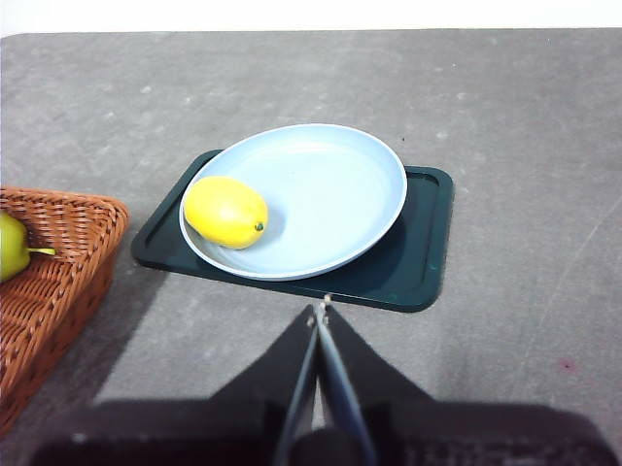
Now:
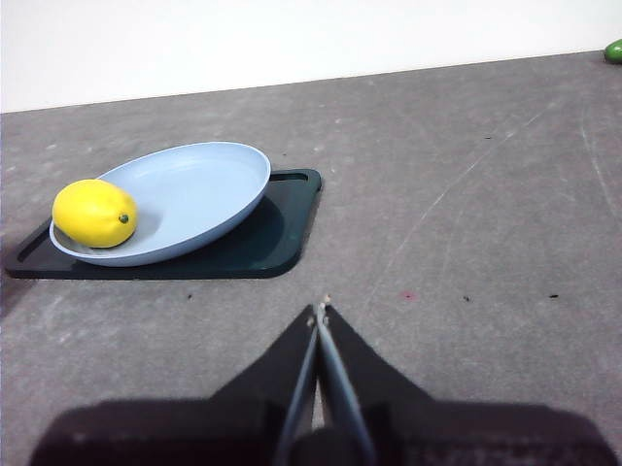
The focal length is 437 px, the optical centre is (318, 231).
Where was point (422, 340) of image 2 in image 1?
hidden
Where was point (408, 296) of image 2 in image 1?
[567, 366]
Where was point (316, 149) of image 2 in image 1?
[439, 137]
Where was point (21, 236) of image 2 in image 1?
[141, 213]
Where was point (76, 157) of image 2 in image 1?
[175, 109]
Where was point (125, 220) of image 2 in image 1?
[260, 229]
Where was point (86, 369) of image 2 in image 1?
hidden
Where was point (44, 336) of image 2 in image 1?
[189, 347]
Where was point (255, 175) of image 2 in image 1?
[384, 178]
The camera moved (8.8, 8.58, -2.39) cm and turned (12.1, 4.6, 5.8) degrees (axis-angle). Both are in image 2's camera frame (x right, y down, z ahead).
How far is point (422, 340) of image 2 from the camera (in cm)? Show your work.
In image 1: hidden, so can't triangulate
Depth by eye ≈ 26.5 cm
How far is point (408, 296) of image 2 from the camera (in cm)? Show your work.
In image 1: (567, 366)
Lens distortion: small
Corrected for the turn = (567, 366) rotated by (-12.1, -4.6, -5.8) degrees = (559, 440)
Disparity in x = 559 - 408 = 151 px
Pixels from centre = 559 - 318 = 241 px
Depth = (focal length · move right - pixels from centre · move ahead) / disparity = (437 · 8.8 - 241 · (-2.39)) / 151 = (3845.6 - (-575.99)) / 151 = 4421.59 / 151 = 29.3 cm
